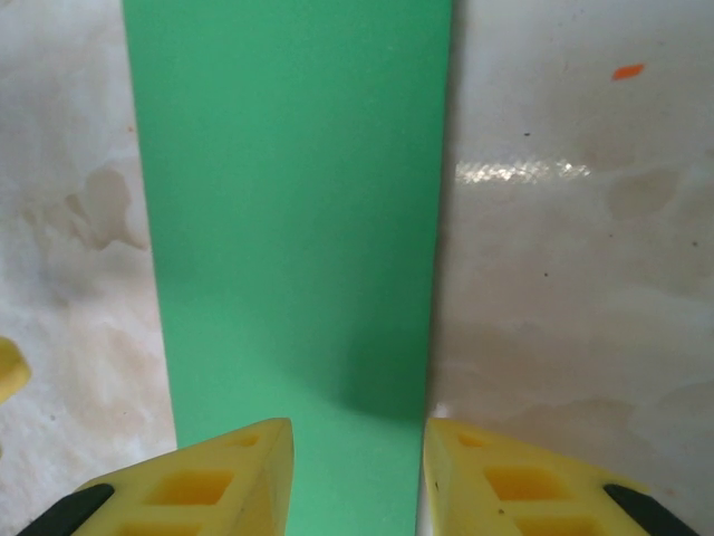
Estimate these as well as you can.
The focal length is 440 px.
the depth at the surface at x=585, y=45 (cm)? 6.8cm
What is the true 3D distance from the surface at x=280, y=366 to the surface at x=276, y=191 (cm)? 4.7cm
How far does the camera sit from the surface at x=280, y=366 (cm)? 12.0cm
